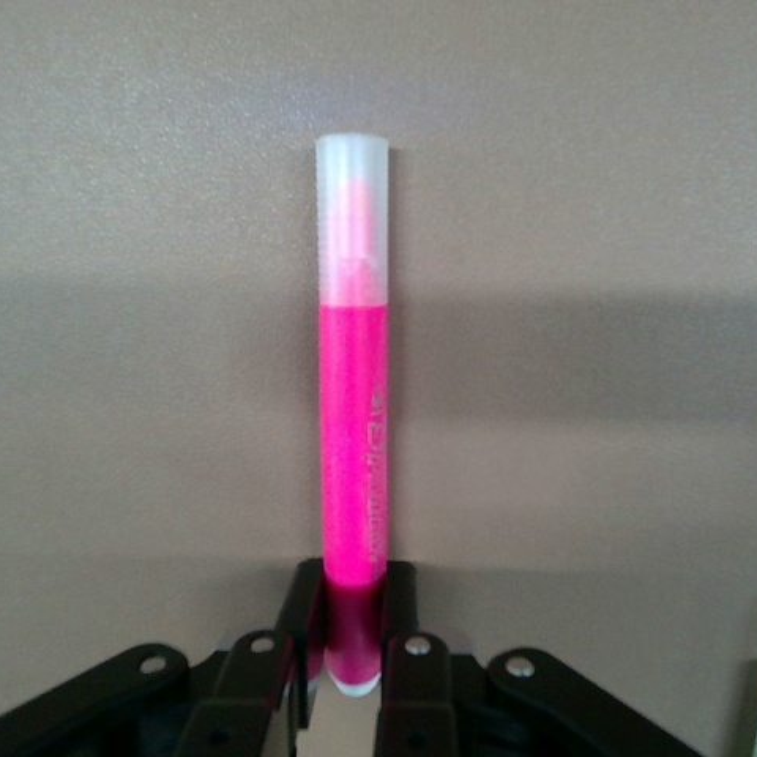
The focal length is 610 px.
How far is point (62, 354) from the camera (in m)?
0.15
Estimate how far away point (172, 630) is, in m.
0.16
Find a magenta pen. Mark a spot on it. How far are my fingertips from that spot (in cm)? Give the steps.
Where the fingertips would meet: pixel (359, 603), depth ≈ 16.4 cm
Magenta pen: pixel (354, 410), depth ≈ 13.0 cm
Forward = object depth − fingertip depth = 13.0 − 16.4 = -3.4 cm
Right of the fingertips ≈ 0.1 cm
Down from the fingertips ≈ -5.3 cm
Total distance = √(forward² + right² + down²) = √((-3.4)² + 0.1² + (-5.3)²) = 6.3 cm
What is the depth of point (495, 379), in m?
0.14
